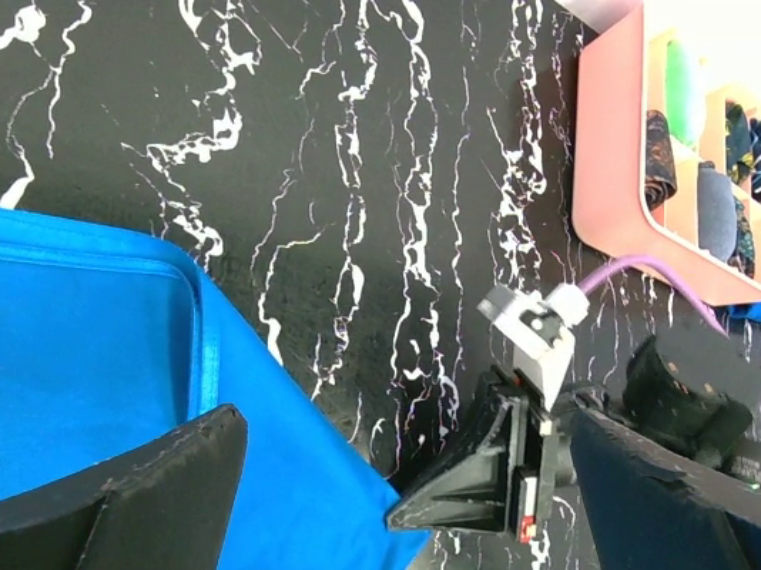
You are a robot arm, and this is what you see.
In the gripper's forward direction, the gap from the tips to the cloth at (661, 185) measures 34.9 centimetres.
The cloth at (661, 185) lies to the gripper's right.
